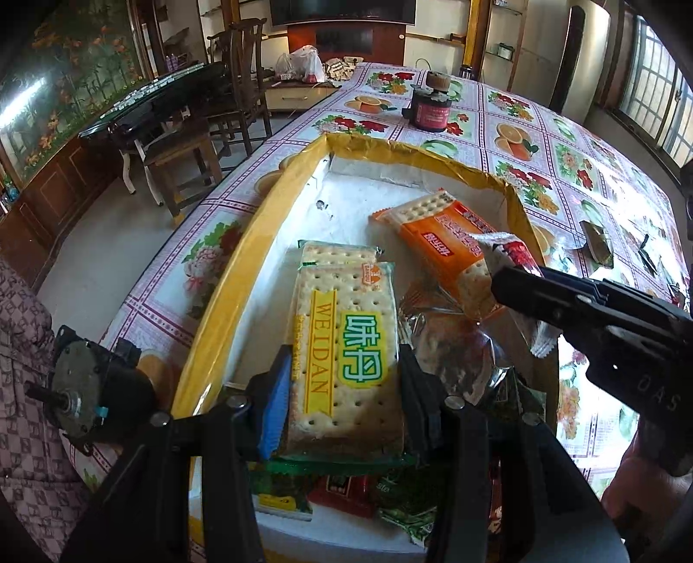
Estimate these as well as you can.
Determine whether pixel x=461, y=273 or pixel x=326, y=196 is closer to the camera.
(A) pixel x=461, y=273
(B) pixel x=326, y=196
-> A
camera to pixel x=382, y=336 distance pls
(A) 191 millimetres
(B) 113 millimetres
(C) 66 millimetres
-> B
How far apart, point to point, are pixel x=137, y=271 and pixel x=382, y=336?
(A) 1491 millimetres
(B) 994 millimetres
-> A
